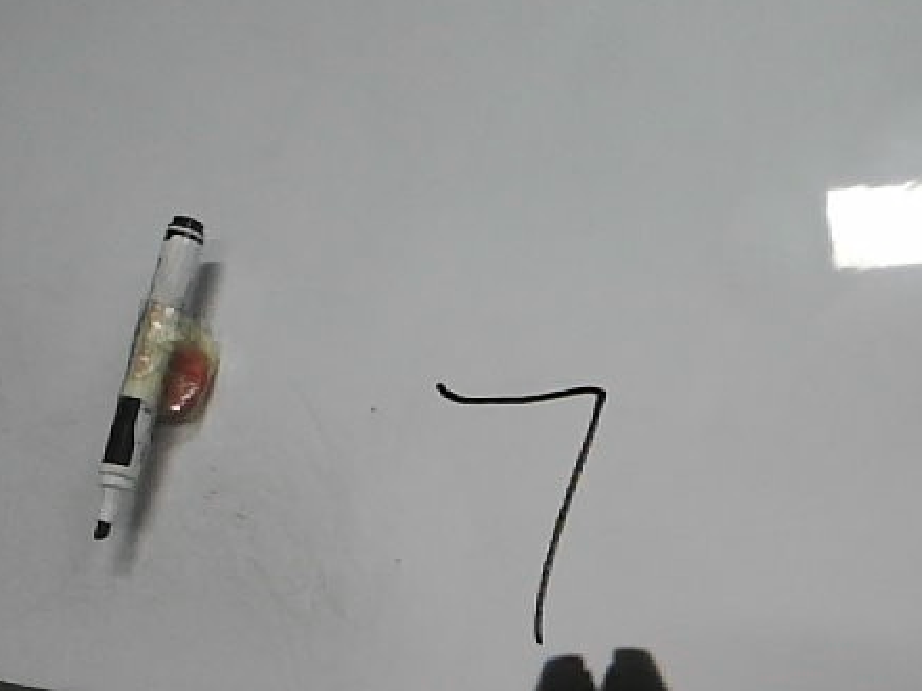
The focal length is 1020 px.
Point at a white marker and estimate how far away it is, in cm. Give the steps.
Pixel: (181, 250)
Endpoints: (101, 540), (188, 218)
Apparent span = √((188 - 101)² + (540 - 218)²) = 334 px
Real span ≈ 13.5 cm
Depth = focal length · real span / apparent span = 1020 · 13.5 / 334 = 41.2 cm
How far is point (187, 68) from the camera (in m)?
0.48
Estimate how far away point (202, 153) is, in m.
0.47
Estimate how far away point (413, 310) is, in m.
0.41
